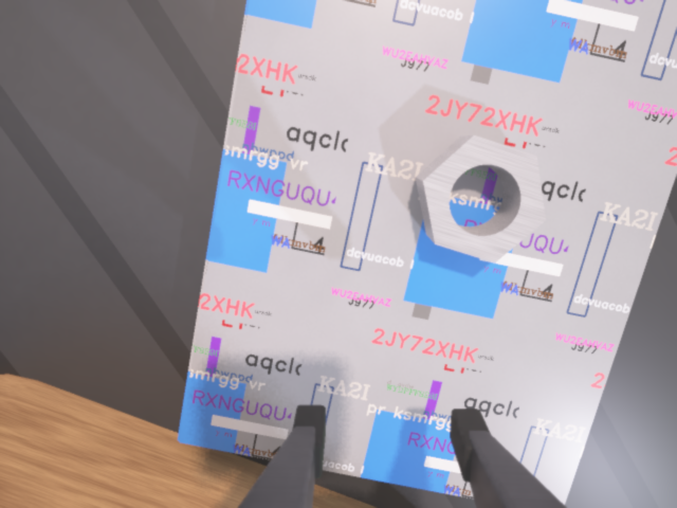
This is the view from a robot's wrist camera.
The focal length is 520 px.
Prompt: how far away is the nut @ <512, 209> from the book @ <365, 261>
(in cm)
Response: ~4.8 centimetres

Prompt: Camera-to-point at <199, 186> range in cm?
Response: ~18.0 centimetres

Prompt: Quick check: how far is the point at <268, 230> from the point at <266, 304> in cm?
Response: ~2.5 centimetres

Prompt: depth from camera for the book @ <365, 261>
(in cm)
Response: ~17.0 centimetres

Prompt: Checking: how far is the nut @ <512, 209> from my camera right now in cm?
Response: ~15.4 centimetres

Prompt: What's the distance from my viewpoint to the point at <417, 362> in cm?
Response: ~17.7 centimetres

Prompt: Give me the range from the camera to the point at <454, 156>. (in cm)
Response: ~14.6 centimetres

